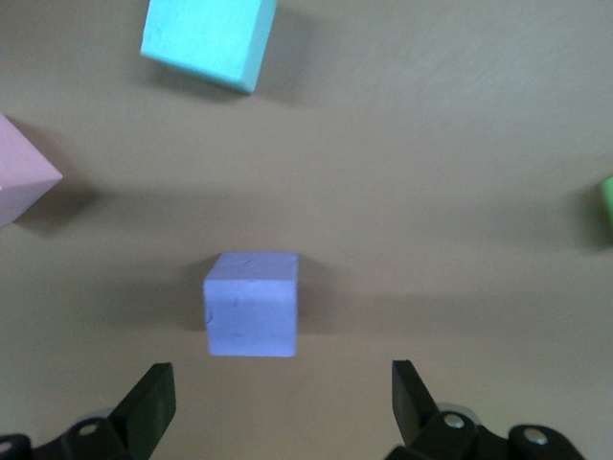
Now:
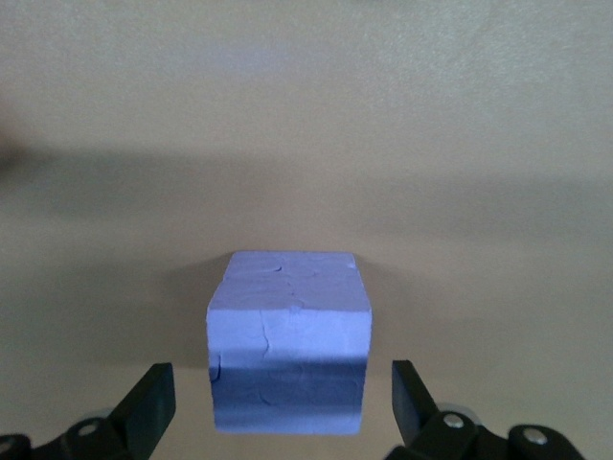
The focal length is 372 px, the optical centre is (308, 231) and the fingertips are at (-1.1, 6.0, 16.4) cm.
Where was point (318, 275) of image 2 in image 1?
[271, 264]
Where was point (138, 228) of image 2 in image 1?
[164, 238]
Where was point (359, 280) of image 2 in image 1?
[295, 265]
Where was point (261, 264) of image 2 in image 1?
[238, 259]
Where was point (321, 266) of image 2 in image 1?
[274, 259]
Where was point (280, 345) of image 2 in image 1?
[244, 300]
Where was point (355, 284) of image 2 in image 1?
[291, 266]
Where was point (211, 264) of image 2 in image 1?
[208, 260]
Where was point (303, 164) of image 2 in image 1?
[267, 195]
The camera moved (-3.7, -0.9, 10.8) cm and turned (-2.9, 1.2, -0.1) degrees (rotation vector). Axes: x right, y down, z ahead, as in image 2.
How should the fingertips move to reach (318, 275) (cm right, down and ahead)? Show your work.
In image 1: (271, 264)
Lens distortion: small
Without the rotation = (271, 264) rotated by (2.9, -1.2, 0.1) degrees = (263, 245)
Shift in x = 263 - 318 = -55 px
Pixels from centre = 263 - 308 = -45 px
Depth = (focal length · move right - pixels from centre · move ahead) / shift = (372 · (-3.7) - (-45) · 10.8) / (-55) = (-1376.4 - (-486)) / (-55) = -890.4 / (-55) = 16.2 cm
Right of the camera = (x - centre x) · depth / focal length = (318 - 308) · 16.2 / 372 = 0.4 cm
Down from the camera = (y - centre y) · depth / focal length = (275 - 231) · 16.2 / 372 = 1.9 cm
Offset = (right, down, depth) - fingertips = (0.4, 1.9, 16.2) - (-1.1, 6.0, 16.4) = (1.5, -4.1, -0.2) cm
Between the fingers? no
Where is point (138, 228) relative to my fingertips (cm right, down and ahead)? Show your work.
In image 1: (164, 238)
Lens distortion: small, but the point shifts too little to triangulate reliably
Estimated depth ≈ 18.1 cm
Right of the camera = (x - centre x) · depth / focal length = (138 - 308) · 18.1 / 372 = -8.3 cm
Down from the camera = (y - centre y) · depth / focal length = (228 - 231) · 18.1 / 372 = -0.1 cm
Offset = (right, down, depth) - fingertips = (-8.3, -0.1, 18.1) - (-1.1, 6.0, 16.4) = (-7.2, -6.1, 1.7) cm
Between the fingers? no
